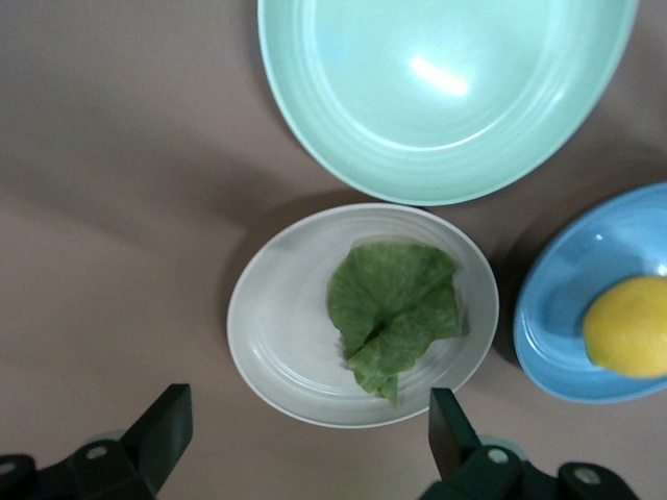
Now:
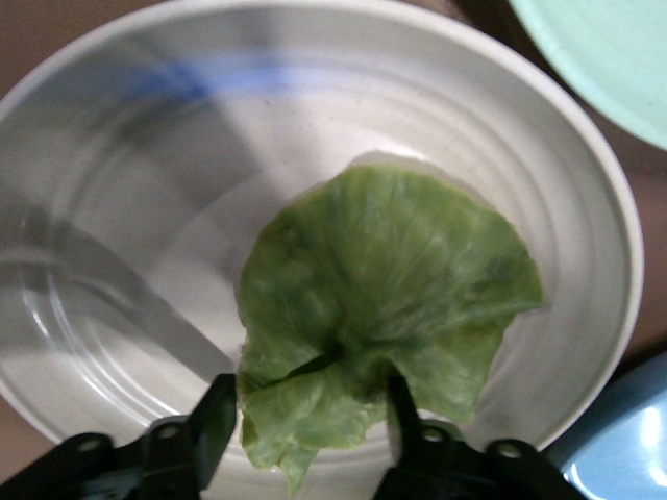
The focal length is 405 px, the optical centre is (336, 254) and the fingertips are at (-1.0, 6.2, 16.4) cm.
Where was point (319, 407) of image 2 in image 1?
[383, 352]
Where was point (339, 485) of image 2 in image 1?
[414, 399]
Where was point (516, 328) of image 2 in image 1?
[456, 281]
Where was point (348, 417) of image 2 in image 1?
[400, 353]
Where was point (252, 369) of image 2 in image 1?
[348, 347]
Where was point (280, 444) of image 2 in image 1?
[375, 377]
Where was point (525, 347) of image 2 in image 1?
[466, 288]
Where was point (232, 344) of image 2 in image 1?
[335, 340]
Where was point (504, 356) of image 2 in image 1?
[460, 295]
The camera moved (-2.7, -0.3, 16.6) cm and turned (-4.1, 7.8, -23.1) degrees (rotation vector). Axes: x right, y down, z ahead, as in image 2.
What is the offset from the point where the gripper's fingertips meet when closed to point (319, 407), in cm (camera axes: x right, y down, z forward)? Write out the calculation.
In image 1: (383, 352)
Lens distortion: small
Without the rotation = (383, 352) rotated by (4.1, -7.8, 23.1) degrees = (293, 322)
Parallax in y = 322 - 407 = -85 px
Pixels from centre = 322 - 254 = 68 px
Depth = (focal length * move down - pixels from centre * move ahead) / parallax = (405 * (-0.3) - 68 * 16.6) / (-85) = (-121.5 - 1128.8) / (-85) = -1250.3 / (-85) = 14.7 cm
Right of the camera = (x - centre x) * depth / focal length = (319 - 336) * 14.7 / 405 = -0.6 cm
Down from the camera = (y - centre y) * depth / focal length = (407 - 254) * 14.7 / 405 = 5.6 cm
From the fingertips = (right, down, depth) - fingertips = (-0.6, 5.6, 14.7) - (-1.0, 6.2, 16.4) = (0.4, -0.6, -1.7) cm
Is that point where the fingertips would close? yes
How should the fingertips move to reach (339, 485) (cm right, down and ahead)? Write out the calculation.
In image 1: (414, 399)
Lens distortion: small
Without the rotation = (414, 399) rotated by (4.1, -7.8, 23.1) degrees = (303, 374)
Parallax in y = 374 - 485 = -111 px
Pixels from centre = 374 - 254 = 120 px
Depth = (focal length * move down - pixels from centre * move ahead) / parallax = (405 * (-0.3) - 120 * 16.6) / (-111) = (-121.5 - 1992) / (-111) = -2113.5 / (-111) = 19.0 cm
Right of the camera: about 0.1 cm
Down from the camera: about 11.0 cm
From the fingertips = (right, down, depth) - fingertips = (0.1, 11.0, 19.0) - (-1.0, 6.2, 16.4) = (1.1, 4.8, 2.6) cm
Is that point where the fingertips would close? no
